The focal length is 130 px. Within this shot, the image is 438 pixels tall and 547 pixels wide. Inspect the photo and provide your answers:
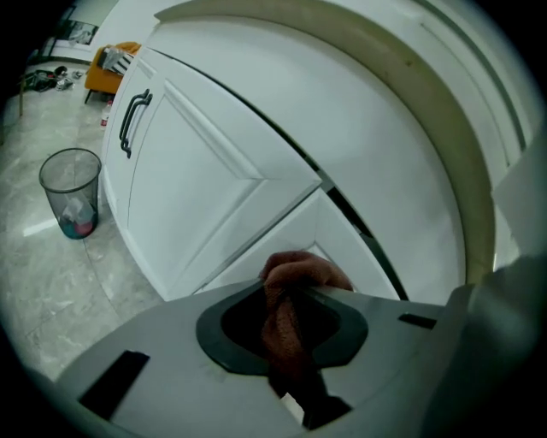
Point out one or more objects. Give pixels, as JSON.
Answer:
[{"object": "floor", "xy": [52, 287]}]

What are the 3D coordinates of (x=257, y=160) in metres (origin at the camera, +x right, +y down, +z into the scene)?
(-0.014, -0.046, 0.097)

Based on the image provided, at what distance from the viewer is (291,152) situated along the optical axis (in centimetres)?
8.9

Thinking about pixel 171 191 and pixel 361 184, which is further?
pixel 171 191

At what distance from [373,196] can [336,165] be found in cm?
3.7

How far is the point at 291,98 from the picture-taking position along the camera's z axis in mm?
78

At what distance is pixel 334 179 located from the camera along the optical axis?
88 mm

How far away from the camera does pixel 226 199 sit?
0.376ft

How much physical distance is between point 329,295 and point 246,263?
0.295 ft

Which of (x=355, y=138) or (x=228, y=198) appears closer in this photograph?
(x=355, y=138)

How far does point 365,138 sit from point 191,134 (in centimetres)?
15.9

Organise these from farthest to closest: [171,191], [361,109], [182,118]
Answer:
[171,191] → [182,118] → [361,109]

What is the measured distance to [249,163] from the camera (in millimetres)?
99

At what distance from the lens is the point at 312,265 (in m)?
0.09

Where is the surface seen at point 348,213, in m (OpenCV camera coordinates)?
(0.057, -0.004, 0.094)

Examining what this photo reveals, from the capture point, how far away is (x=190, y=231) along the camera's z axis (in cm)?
14.2

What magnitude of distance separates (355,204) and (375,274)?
70 mm

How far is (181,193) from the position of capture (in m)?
0.13
